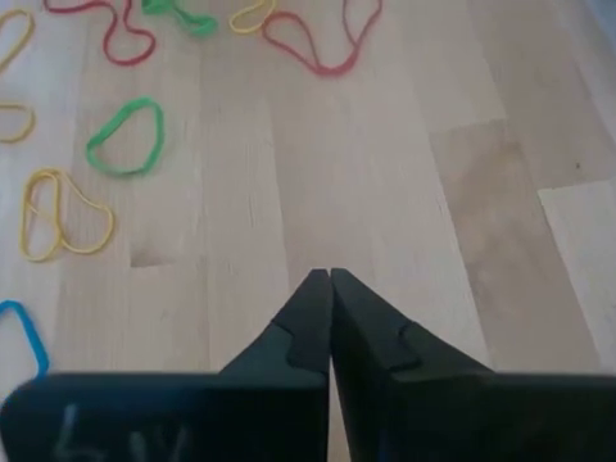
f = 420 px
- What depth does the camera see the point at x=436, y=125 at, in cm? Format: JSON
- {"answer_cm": 25.6}
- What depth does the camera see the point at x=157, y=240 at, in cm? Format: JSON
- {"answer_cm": 24.8}
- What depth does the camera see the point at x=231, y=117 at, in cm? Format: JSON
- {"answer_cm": 27.5}
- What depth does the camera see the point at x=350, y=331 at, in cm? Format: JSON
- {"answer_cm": 7.9}
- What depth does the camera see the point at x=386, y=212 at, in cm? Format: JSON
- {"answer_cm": 23.9}
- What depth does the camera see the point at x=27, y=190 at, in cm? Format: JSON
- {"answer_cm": 27.2}
